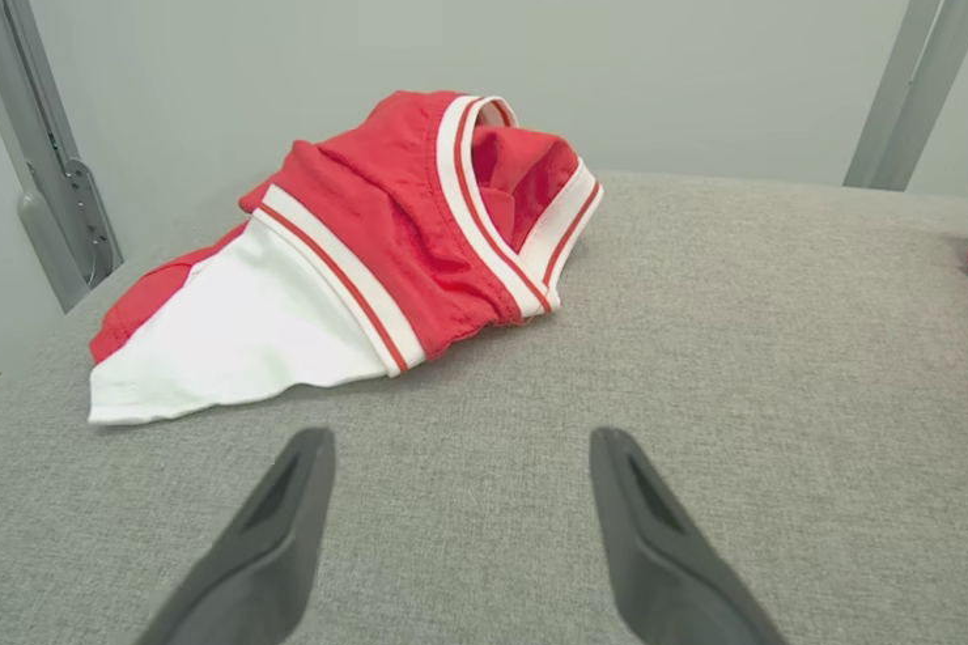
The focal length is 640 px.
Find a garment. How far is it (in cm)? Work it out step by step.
Location: (404, 241)
Opposite edges: (95, 359), (578, 159)
Apparent span = sqrt((578 - 95)^2 + (359 - 159)^2) = 523 px
Actual span ≈ 24.6 cm
Depth = focal length * actual span / apparent span = 640 * 24.6 / 523 = 30.1 cm
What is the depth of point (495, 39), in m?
0.692
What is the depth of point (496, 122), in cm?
32.4
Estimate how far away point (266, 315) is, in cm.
28.3
